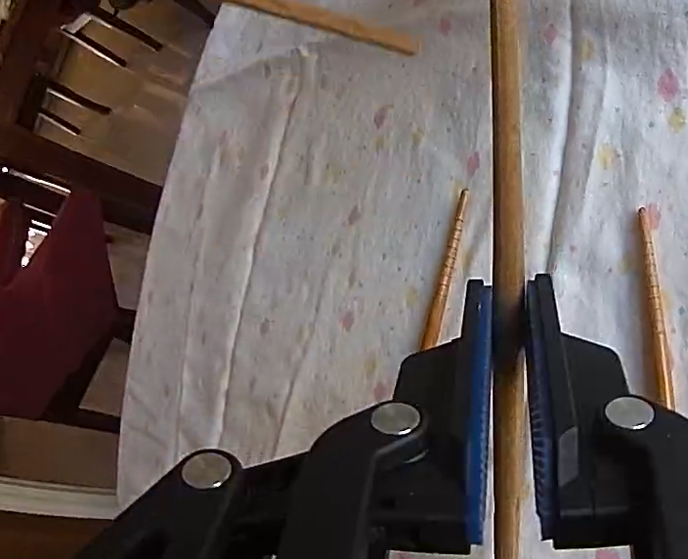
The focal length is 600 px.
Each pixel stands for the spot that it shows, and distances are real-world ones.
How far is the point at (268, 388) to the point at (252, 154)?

Approx. 14.2 cm

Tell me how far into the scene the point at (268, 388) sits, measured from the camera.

Approx. 31.0 cm

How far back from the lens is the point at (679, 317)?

Approx. 17.2 cm

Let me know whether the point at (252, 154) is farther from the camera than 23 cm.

Yes

